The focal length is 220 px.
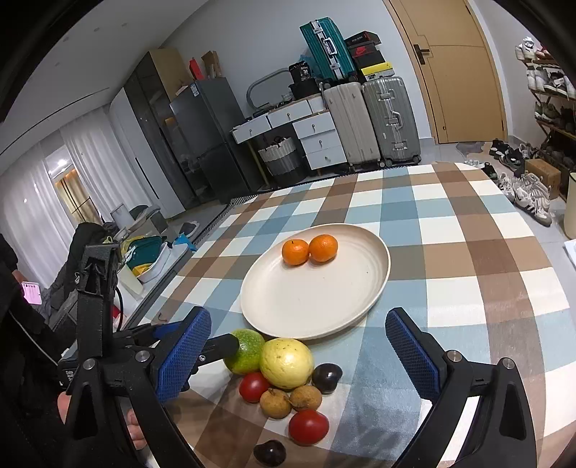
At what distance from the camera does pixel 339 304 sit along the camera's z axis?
25.8 cm

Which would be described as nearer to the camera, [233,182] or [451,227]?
[451,227]

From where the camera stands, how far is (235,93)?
216.7cm

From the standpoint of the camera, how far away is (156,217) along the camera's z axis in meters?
1.70

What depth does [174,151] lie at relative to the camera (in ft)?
8.81

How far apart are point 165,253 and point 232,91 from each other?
2.40 metres

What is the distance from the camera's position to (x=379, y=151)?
5.838 feet

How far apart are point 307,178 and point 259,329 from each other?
224.6 centimetres

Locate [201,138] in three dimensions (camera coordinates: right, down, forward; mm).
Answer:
(-1150, -1315, 2210)

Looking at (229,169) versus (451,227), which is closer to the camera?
(451,227)

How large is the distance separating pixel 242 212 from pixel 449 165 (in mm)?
634

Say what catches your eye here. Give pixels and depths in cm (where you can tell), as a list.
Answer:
- wooden door [457,68]
- teal suitcase [322,47]
- dark fridge [212,137]: 214.6 cm

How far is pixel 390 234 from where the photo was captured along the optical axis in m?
0.33

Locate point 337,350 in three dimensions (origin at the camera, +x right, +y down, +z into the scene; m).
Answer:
(0.041, 0.106, 0.214)

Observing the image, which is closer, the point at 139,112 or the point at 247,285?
the point at 247,285

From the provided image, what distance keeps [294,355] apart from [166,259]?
91.6cm

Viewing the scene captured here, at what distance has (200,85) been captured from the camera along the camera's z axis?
1743mm

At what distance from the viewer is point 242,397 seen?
0.20 meters
